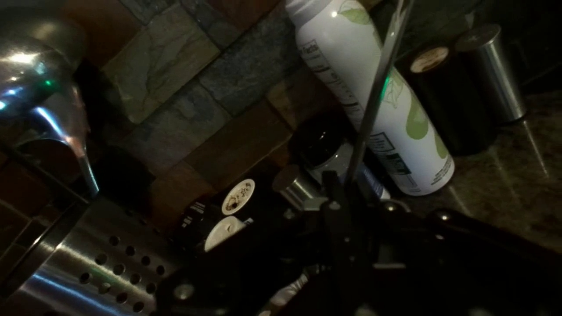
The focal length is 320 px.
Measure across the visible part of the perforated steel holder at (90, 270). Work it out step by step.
True size ≈ 14.6 cm
Edges: (23, 256), (179, 256)
Size in pixels = 179 − 23 = 156 px
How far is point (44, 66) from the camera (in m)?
0.192
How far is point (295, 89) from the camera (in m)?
0.273
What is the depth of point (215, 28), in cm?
24.3
